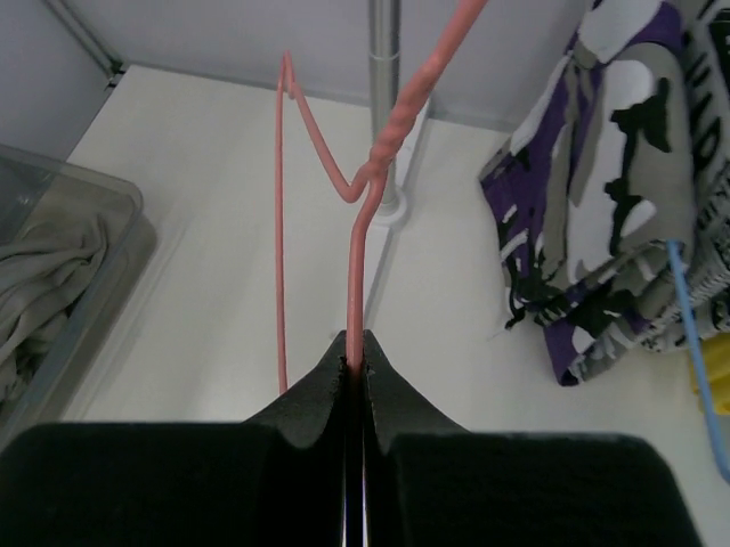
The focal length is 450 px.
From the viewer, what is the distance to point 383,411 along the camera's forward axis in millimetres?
82

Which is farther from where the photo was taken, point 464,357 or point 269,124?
point 269,124

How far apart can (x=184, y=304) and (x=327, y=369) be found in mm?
496

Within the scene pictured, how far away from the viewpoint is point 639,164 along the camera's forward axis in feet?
0.810

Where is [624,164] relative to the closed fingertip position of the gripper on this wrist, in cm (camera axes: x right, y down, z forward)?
(15.5, -8.6, 10.9)

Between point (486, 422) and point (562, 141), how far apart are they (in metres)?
0.276

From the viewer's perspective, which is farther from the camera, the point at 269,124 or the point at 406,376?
the point at 269,124

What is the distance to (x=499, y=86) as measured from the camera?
1.810 ft

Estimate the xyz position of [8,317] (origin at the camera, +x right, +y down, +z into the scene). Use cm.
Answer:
(-39.2, 4.4, 48.5)

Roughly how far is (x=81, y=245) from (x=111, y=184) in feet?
0.390

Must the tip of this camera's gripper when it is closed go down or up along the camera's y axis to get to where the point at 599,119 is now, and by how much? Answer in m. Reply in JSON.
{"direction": "up", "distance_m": 0.127}

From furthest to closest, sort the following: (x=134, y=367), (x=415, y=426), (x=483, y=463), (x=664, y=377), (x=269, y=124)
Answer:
(x=269, y=124)
(x=134, y=367)
(x=664, y=377)
(x=415, y=426)
(x=483, y=463)

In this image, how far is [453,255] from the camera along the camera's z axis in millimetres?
525

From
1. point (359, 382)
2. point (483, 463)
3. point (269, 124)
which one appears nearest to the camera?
point (483, 463)

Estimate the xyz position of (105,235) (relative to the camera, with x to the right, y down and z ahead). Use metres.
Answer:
(-0.357, -0.058, 0.610)

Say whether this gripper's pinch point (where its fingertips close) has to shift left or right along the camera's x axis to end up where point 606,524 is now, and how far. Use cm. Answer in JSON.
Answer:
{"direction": "right", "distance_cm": 2.0}

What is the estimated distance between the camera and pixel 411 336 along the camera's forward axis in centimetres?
49.6

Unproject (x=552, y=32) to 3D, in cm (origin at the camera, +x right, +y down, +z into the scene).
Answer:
(19.7, -25.8, 46.5)

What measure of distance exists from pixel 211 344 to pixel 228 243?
133 mm

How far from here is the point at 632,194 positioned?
24.4 cm

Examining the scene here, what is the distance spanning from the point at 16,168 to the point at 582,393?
0.746m

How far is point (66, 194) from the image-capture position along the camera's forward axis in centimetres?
61.6

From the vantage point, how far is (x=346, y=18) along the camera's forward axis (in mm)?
536

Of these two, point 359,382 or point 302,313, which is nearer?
point 359,382

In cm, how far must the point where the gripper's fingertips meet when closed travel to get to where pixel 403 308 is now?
36.3

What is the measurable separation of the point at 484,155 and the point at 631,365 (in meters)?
0.298

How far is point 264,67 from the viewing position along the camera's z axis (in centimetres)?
65.8
